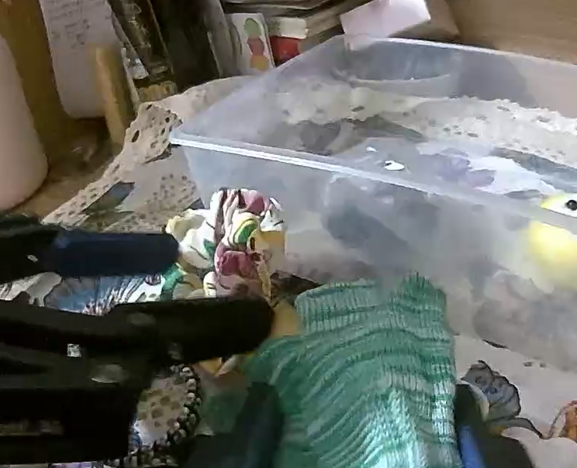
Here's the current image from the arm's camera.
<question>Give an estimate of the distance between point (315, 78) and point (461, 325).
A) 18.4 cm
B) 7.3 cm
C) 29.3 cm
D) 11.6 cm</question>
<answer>A) 18.4 cm</answer>
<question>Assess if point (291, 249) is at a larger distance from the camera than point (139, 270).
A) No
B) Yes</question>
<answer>B) Yes</answer>
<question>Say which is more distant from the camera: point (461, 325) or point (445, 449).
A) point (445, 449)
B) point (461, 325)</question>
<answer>B) point (461, 325)</answer>
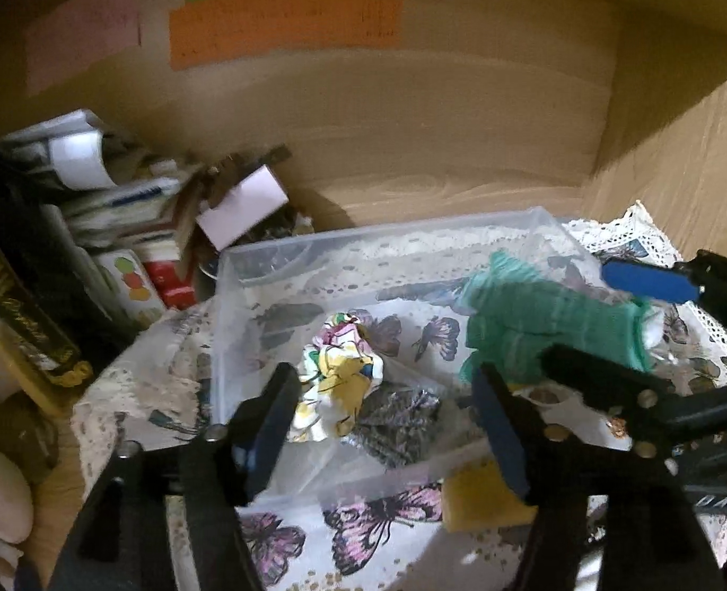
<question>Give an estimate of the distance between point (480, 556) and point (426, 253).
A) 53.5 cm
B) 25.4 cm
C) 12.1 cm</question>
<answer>B) 25.4 cm</answer>
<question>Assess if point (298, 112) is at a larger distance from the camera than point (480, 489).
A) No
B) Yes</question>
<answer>B) Yes</answer>
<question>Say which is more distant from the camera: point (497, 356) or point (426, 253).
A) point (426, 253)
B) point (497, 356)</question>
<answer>A) point (426, 253)</answer>
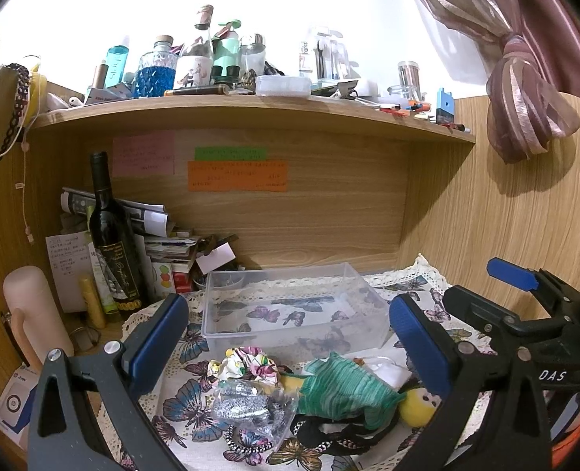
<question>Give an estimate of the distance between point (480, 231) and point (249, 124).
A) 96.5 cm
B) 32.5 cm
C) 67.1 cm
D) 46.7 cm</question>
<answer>D) 46.7 cm</answer>
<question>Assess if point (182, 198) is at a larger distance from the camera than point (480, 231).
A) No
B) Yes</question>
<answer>B) Yes</answer>
